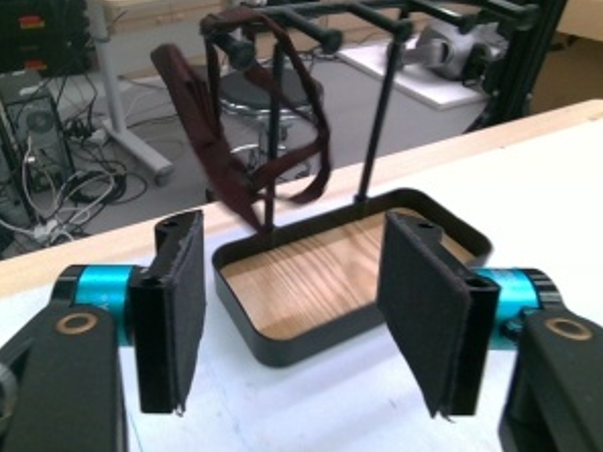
Not the pixel distance, the real one: how far is the tray at (x=273, y=343) from point (x=355, y=39), in meters?
About 3.18 metres.
Let me know the depth of the tray at (x=273, y=343). Report lengths in meters.
About 0.27 metres.
How far off is point (x=3, y=15) from whoever took this picture, in meters?
About 2.14 metres.
Tell me how far into the scene point (x=82, y=37) sits, measured from the camera. Report lengths in meters.
About 2.37 metres.
How far from the camera would you say point (x=373, y=49) is, in meters?
About 2.99 metres.
Can you tell how far point (x=355, y=39) is from the camera, in meters?
About 3.11 metres.
So how far is point (x=82, y=37) from point (x=3, y=15), in meters?
About 0.40 metres.
What is the distance between point (x=273, y=316) and point (x=479, y=43), measured point to point, in meters?
About 2.55 metres.
